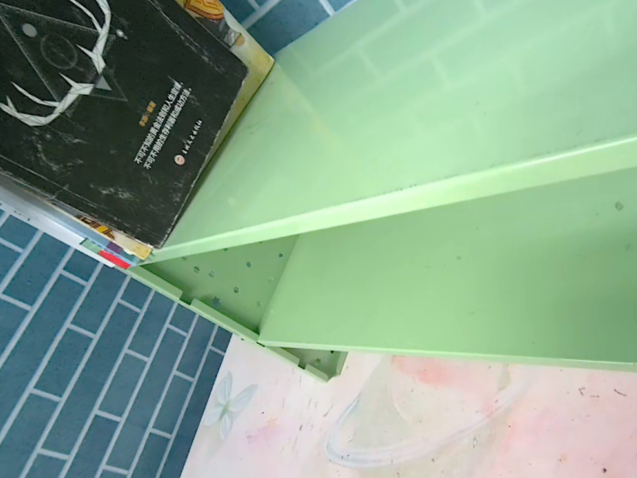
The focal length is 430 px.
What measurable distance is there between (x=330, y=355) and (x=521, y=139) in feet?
1.51

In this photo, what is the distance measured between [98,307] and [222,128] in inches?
19.14

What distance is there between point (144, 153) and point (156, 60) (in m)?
0.06

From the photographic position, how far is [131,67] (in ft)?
1.10

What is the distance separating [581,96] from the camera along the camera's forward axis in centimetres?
12.7

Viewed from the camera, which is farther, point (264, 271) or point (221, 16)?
point (264, 271)

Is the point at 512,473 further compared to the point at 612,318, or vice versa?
the point at 512,473

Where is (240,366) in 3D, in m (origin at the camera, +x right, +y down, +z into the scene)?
(-0.119, 0.197, 0.738)

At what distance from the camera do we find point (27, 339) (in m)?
0.68

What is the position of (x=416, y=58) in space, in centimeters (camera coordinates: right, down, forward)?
(5.2, -8.5, 22.7)

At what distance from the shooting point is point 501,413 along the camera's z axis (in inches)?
14.46

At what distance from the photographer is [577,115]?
12.4 cm

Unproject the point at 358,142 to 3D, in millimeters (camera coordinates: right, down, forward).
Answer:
(21, -43, 218)

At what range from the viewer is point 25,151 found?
311 mm

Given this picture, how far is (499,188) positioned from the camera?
0.463 ft

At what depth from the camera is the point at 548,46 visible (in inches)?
6.08

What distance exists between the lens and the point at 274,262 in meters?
0.53

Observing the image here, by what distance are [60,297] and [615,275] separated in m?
0.73

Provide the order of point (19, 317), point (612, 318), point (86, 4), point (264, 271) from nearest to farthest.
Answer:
point (612, 318), point (86, 4), point (264, 271), point (19, 317)

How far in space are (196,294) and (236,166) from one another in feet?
0.59

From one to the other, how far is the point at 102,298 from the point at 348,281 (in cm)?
48.2

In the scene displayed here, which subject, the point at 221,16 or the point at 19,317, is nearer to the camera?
the point at 221,16

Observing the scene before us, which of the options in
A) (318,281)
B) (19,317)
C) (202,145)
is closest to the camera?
(202,145)
